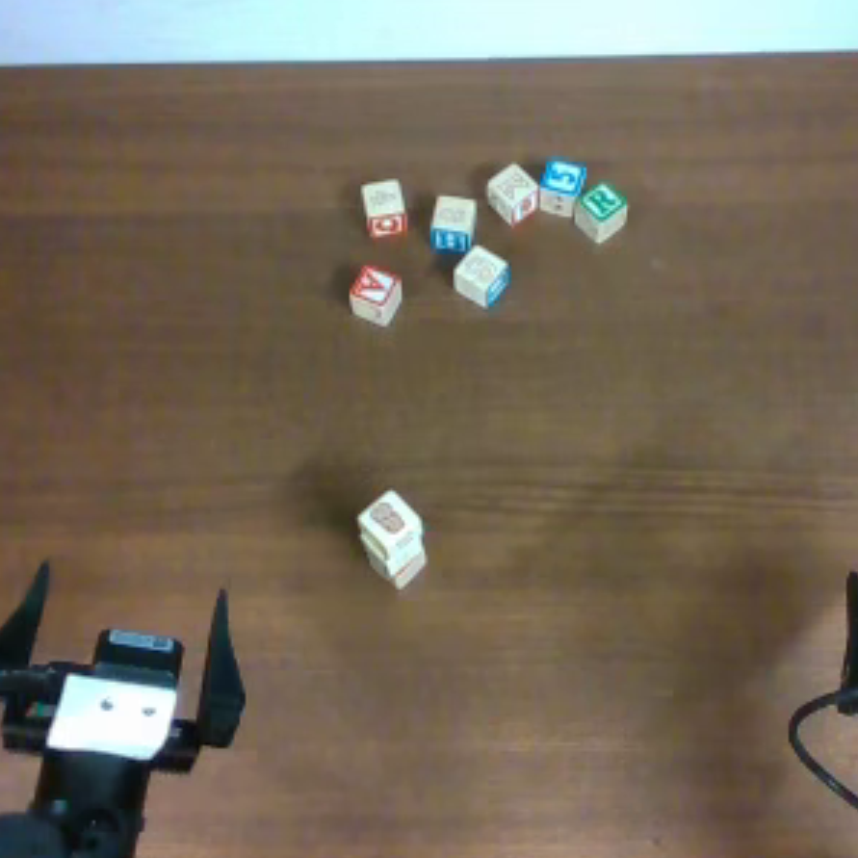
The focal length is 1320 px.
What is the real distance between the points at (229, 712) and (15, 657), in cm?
11.7
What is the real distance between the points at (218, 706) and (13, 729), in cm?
10.5
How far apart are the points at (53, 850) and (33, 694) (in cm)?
11.1
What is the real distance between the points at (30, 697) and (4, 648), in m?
0.03
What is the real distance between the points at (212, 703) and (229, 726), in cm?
2.3
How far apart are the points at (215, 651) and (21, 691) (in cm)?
10.3
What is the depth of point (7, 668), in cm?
68.4
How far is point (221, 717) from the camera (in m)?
0.73
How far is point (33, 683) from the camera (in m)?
0.68
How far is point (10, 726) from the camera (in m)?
0.68
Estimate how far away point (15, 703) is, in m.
0.68
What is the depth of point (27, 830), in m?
0.60
